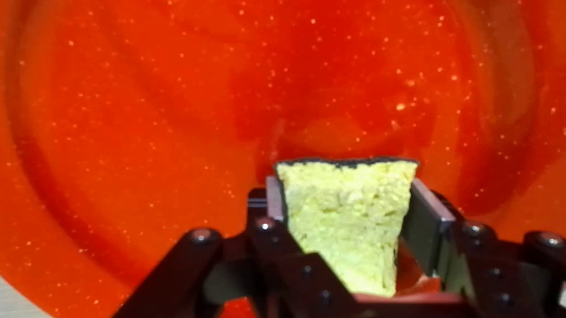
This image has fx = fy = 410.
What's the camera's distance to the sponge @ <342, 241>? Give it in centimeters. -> Roughly 15.4cm.
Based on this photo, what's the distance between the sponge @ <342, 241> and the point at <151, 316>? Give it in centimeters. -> Roughly 8.3cm.
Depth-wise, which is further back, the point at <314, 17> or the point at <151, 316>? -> The point at <314, 17>.
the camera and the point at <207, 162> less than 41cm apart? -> Yes.
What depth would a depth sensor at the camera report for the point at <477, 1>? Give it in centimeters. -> Roughly 14.7cm.
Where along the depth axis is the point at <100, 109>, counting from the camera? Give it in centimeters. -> Roughly 16.6cm.
